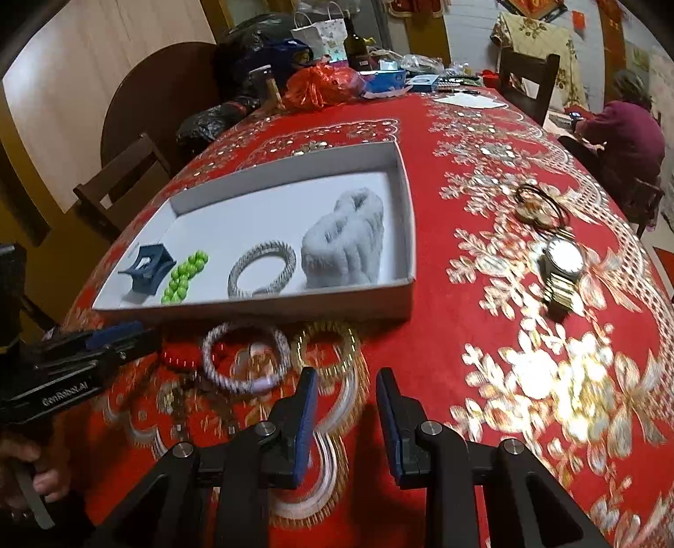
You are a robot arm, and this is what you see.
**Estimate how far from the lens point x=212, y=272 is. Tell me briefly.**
Maybe 23.9cm.

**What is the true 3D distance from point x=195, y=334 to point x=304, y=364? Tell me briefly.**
Around 10.2cm.

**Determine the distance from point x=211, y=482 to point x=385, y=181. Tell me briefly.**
Roughly 28.4cm.

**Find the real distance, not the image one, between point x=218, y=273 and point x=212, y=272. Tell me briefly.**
Around 0.9cm.

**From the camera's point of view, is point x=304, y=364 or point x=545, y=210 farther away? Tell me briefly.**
That would be point x=545, y=210.

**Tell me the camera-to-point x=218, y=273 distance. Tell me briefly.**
About 23.7cm from the camera.

